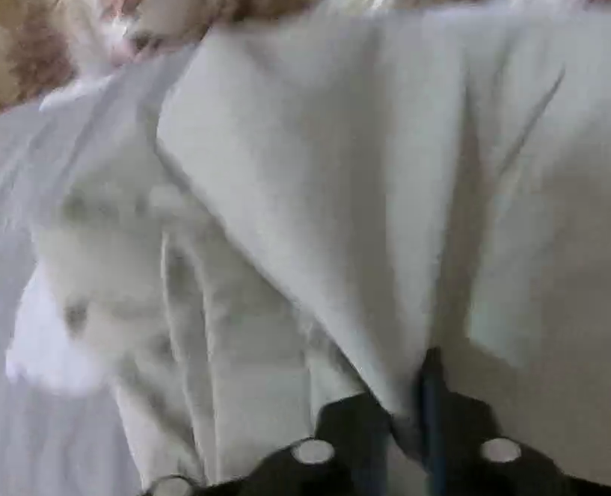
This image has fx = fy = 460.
The depth of the spot at <594, 348> is 124 millimetres.
From the lens, the spot at <24, 264> is about 240 millimetres away.
In the real scene, the spot at <528, 408> and the spot at <594, 348> are separated by 32 millimetres, point to point.
The spot at <602, 373> lies at a distance from the spot at <527, 377> of about 26 millimetres.
In the real scene, the spot at <24, 264> and the spot at <235, 326> are separated by 180 millimetres, point to point.
The depth at the spot at <528, 408> is 118 millimetres.
The distance from the camera to the spot at <602, 373> is 119 millimetres.
